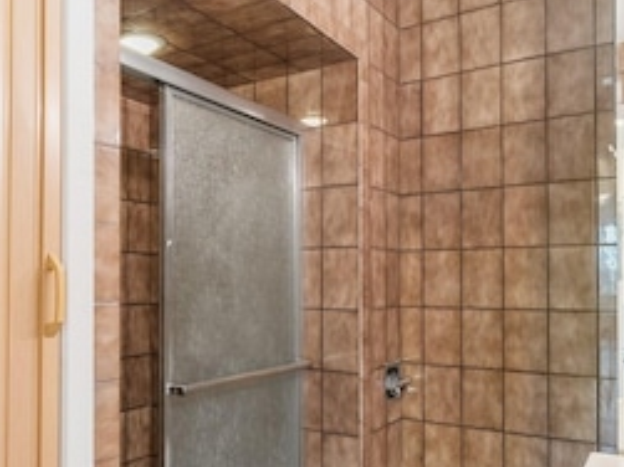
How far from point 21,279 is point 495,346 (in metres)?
1.77

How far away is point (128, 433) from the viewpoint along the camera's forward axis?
8.58ft

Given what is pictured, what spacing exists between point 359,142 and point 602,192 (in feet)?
2.67

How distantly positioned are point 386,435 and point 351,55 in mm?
1394

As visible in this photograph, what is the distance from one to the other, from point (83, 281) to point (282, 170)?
1.23 metres

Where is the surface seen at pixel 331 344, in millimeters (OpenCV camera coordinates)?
(56, 414, 2223)

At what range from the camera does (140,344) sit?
2.65 meters

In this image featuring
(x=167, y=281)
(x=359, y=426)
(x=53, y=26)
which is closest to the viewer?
(x=53, y=26)

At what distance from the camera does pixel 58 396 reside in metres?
1.04

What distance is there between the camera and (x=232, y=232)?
6.51ft

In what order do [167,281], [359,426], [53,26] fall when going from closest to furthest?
1. [53,26]
2. [167,281]
3. [359,426]

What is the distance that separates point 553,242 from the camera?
2232 mm

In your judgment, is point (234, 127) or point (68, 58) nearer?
point (68, 58)

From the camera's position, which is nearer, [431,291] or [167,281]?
[167,281]

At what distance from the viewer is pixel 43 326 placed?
3.37 ft

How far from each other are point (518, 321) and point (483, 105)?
79cm

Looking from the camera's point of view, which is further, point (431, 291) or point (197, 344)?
point (431, 291)

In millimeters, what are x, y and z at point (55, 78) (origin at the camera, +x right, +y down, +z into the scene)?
(-475, -279, 1098)

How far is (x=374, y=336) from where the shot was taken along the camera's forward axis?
2.23m

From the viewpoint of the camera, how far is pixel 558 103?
7.44ft

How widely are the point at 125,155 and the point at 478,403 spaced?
1.84 meters

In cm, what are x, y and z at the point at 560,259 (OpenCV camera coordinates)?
(83, 11, 222)

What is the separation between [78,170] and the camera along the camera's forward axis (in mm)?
1117
